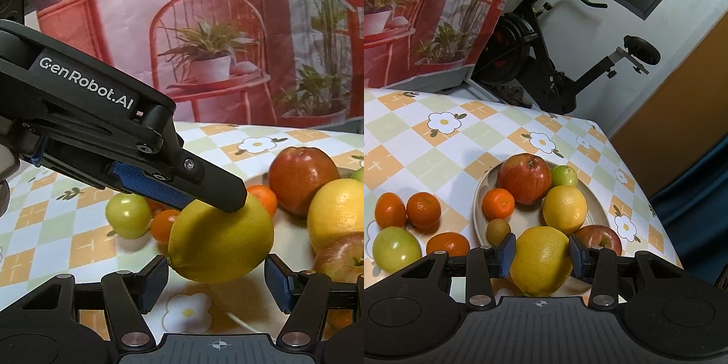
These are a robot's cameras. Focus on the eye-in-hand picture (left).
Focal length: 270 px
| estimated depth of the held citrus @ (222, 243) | 12.8 cm. |
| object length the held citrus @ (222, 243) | 5.5 cm. |
